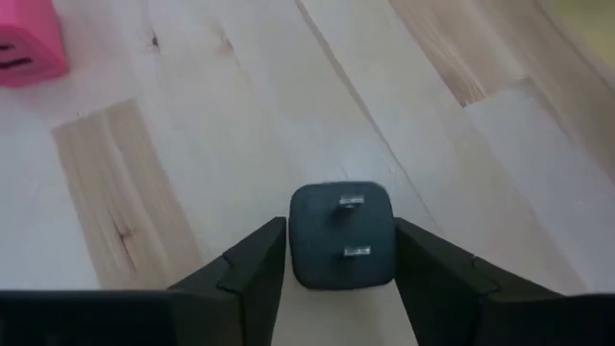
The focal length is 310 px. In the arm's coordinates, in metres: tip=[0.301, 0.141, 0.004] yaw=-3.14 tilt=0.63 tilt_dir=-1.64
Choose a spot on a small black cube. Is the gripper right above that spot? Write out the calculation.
Small black cube: pixel (342, 235)
Spot straight below the gripper: (338, 228)
Offset right in the picture ≈ -0.001 m
Offset up in the picture ≈ -0.004 m
Picture right, in the arm's axes = (cos(yaw), sin(yaw)) = (cos(-3.14), sin(-3.14)) = (-1.000, -0.002)
Picture up, in the arm's axes = (-sin(yaw), cos(yaw)) = (0.002, -1.000)
Move = offset right × picture right + offset up × picture up = -0.001 × (-1.000, -0.002) + (-0.004) × (0.002, -1.000) = (0.001, 0.004) m
Goal = tip + move = (0.301, 0.141) + (0.001, 0.004) = (0.302, 0.145) m
Distance to move = √(0.001² + 0.004²) = 0.004 m
Lined up (within 0.02 m)? 0.004 < 0.02, so yes
